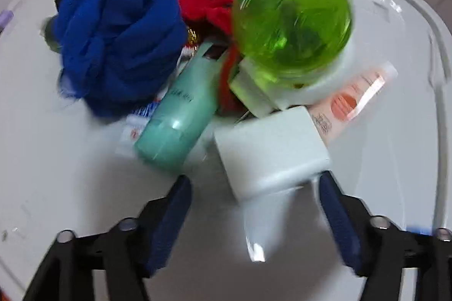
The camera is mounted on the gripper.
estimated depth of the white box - 0.11m
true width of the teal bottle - 0.03m
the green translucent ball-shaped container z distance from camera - 0.08m
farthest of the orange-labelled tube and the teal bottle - the orange-labelled tube
